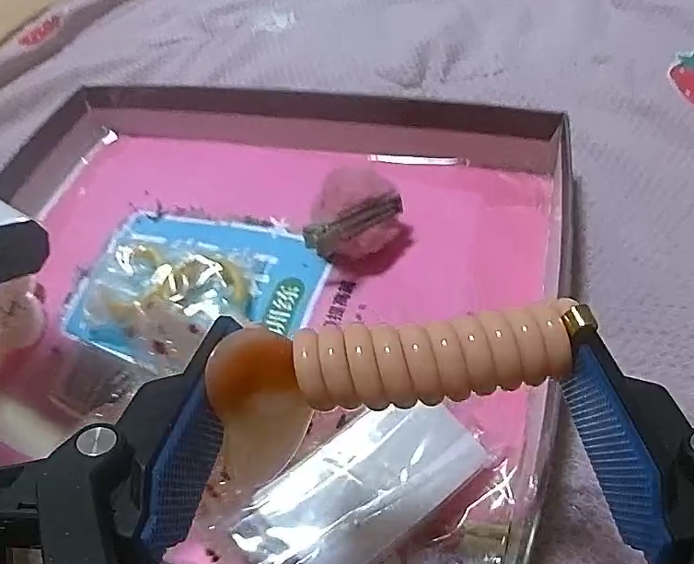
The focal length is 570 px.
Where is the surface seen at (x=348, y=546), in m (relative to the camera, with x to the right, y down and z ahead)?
(-0.001, 0.083, 0.163)

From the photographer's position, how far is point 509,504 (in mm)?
180

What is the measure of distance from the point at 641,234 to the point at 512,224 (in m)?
0.061

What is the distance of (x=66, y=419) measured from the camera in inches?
8.91

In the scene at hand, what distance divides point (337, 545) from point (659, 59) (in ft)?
1.095

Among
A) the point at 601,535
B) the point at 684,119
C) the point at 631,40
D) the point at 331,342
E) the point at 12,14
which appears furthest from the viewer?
the point at 12,14

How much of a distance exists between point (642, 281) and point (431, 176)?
0.117 m

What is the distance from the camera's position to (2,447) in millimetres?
219

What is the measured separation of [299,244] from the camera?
26.3cm

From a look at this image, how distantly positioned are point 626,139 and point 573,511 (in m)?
0.195

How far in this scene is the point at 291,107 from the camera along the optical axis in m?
0.292

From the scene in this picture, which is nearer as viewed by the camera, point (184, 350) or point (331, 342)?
point (331, 342)

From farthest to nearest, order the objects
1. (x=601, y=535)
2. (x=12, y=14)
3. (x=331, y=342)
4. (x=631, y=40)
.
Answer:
(x=12, y=14) > (x=631, y=40) > (x=601, y=535) > (x=331, y=342)

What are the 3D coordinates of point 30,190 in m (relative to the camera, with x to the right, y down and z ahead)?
(-0.197, -0.048, 0.308)

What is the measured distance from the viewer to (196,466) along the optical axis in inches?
3.51

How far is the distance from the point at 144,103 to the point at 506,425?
0.903ft

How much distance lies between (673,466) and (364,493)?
117 mm

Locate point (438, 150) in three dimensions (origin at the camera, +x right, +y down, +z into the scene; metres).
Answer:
(0.046, -0.066, 0.279)

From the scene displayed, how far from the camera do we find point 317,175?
0.956 feet

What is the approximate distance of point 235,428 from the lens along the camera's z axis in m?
0.108

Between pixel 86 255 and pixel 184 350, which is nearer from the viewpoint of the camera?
pixel 184 350

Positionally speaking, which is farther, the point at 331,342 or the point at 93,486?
the point at 331,342

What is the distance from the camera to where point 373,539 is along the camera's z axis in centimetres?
16.3
